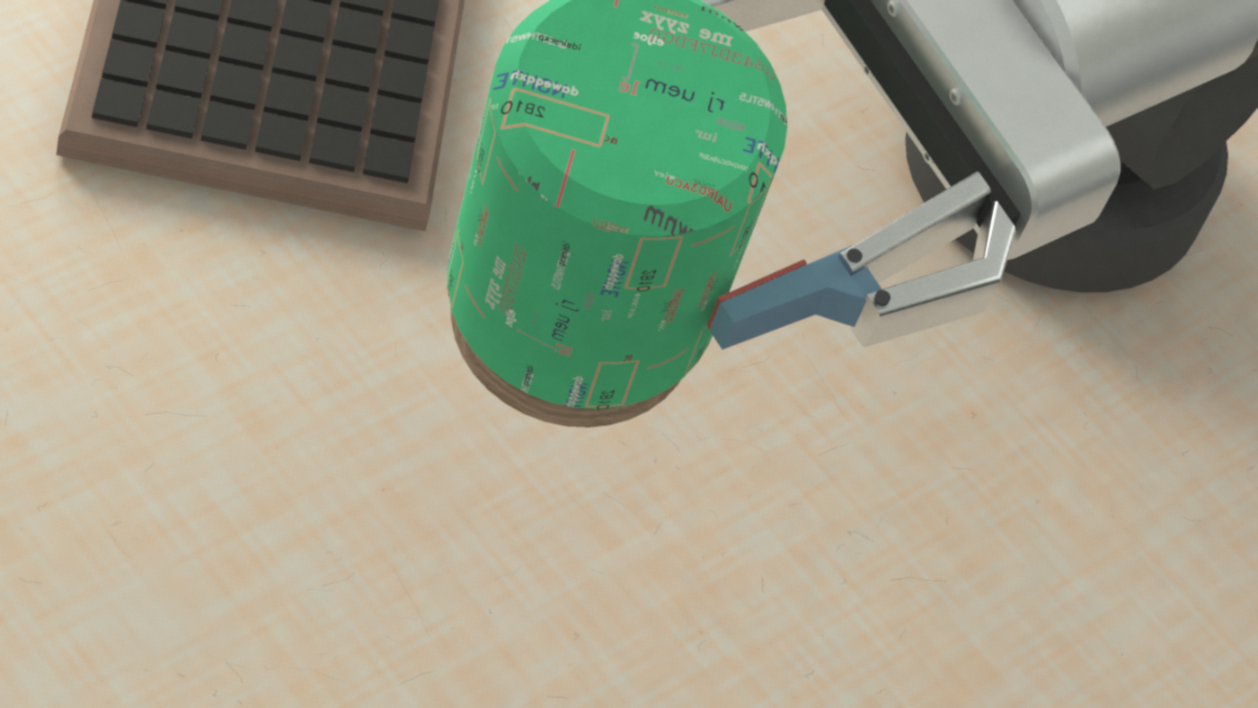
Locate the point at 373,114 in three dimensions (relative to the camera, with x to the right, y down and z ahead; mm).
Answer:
(-90, -84, 1204)

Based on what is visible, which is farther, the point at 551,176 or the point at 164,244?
the point at 164,244

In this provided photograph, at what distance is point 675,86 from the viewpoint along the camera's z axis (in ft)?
3.026

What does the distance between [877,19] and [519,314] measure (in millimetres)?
147

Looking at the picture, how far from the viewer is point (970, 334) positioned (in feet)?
4.004

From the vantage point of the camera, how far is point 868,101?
1.280m

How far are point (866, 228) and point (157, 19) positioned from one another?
0.265 meters

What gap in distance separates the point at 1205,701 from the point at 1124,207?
188mm

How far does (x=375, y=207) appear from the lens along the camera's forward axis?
1.186 metres

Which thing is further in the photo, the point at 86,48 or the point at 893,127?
the point at 893,127

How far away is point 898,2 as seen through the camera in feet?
3.289

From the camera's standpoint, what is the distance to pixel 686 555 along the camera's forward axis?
113.5 cm

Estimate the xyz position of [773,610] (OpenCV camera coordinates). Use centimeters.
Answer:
(4.8, 8.5, 112.9)

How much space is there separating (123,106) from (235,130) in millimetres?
39

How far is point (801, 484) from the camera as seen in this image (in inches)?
45.80

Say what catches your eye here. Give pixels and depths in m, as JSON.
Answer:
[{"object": "jar", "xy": [609, 203], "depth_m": 0.902}]

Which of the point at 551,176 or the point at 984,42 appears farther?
the point at 984,42

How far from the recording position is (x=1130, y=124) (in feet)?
3.834
